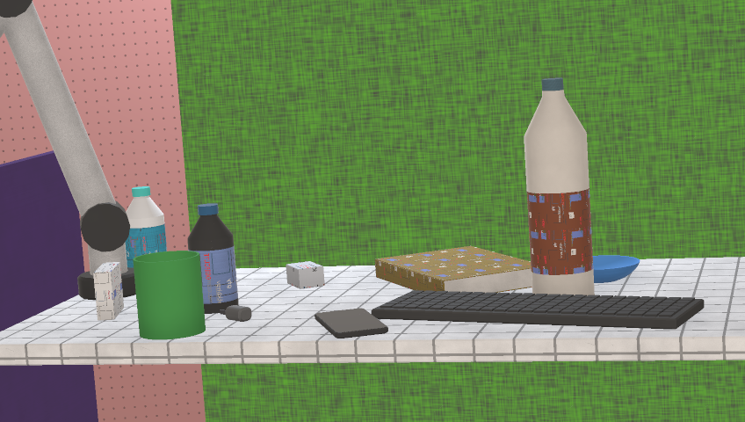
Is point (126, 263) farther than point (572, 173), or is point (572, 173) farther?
point (126, 263)

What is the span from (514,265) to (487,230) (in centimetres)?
54.7

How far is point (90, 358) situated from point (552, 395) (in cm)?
105.7

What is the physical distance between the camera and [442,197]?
301.8 cm

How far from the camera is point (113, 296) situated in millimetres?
2412

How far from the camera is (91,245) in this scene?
256.4cm

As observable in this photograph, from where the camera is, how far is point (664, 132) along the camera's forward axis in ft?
9.517

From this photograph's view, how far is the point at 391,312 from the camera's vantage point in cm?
227.3

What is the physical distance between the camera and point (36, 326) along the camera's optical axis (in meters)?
2.397

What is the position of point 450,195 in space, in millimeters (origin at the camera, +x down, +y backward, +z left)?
(-28, -3014, -142)

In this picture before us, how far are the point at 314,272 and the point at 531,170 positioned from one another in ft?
1.410

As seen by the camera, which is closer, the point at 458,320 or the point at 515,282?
the point at 458,320

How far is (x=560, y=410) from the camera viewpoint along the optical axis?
302.3cm

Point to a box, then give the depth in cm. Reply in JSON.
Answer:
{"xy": [305, 274], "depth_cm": 255.3}

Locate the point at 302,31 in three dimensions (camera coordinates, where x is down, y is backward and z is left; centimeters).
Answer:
(-33.1, -303.7, 12.9)

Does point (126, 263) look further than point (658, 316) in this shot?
Yes

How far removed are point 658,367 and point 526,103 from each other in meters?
0.530

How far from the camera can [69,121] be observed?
2.549 metres
